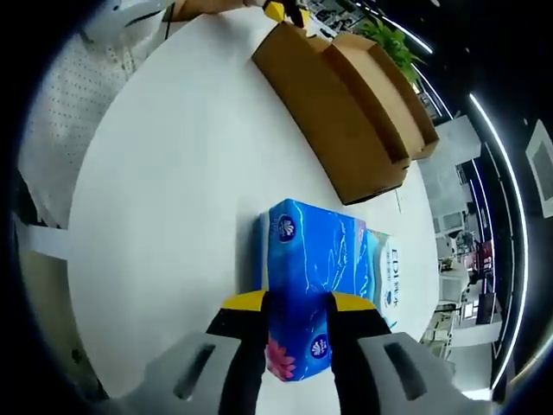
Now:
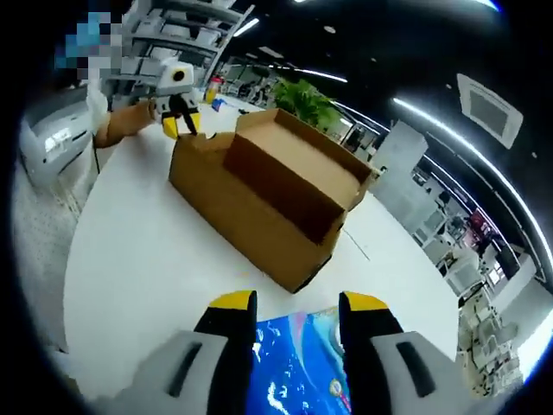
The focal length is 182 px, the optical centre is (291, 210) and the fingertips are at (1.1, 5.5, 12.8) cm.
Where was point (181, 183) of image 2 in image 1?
[266, 67]
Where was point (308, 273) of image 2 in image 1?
[370, 191]
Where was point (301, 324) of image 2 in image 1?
[361, 232]
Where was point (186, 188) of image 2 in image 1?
[271, 73]
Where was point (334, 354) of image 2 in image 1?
[372, 274]
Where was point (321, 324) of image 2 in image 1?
[371, 242]
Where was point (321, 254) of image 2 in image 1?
[393, 177]
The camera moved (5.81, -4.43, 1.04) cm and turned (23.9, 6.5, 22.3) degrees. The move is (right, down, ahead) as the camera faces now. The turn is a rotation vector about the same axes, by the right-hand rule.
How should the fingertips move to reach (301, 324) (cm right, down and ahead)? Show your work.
In image 1: (361, 232)
Lens distortion: large, but it has little effect on this depth
With the camera's turn undone = (361, 232) rotated by (-23.9, -6.5, -22.3) degrees = (364, 285)
Disparity in x = 364 - 301 = 63 px
Pixels from centre = 364 - 291 = 73 px
Depth = (focal length × move right - pixels from centre × move ahead) / disparity = (182 × 5.81 - 73 × 1.04) / 63 = (1057.42 - 75.92) / 63 = 981.5 / 63 = 15.6 cm
Right of the camera ≈ 1.0 cm
Down from the camera ≈ 11.4 cm
Offset = (right, down, depth) - fingertips = (1.0, 11.4, 15.6) - (1.1, 5.5, 12.8) = (-0.1, 5.9, 2.8) cm
Between the fingers? no
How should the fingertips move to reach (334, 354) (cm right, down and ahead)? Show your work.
In image 1: (372, 274)
Lens distortion: large, but it has little effect on this depth
With the camera's turn undone = (372, 274) rotated by (-23.9, -6.5, -22.3) degrees = (401, 328)
Disparity in x = 401 - 334 = 67 px
Pixels from centre = 401 - 291 = 110 px
Depth = (focal length × move right - pixels from centre × move ahead) / disparity = (182 × 5.81 - 110 × 1.04) / 67 = (1057.42 - 114.4) / 67 = 943.02 / 67 = 14.1 cm
Right of the camera ≈ 4.5 cm
Down from the camera ≈ 14.8 cm
Offset = (right, down, depth) - fingertips = (4.5, 14.8, 14.1) - (1.1, 5.5, 12.8) = (3.4, 9.3, 1.3) cm
Between the fingers? no
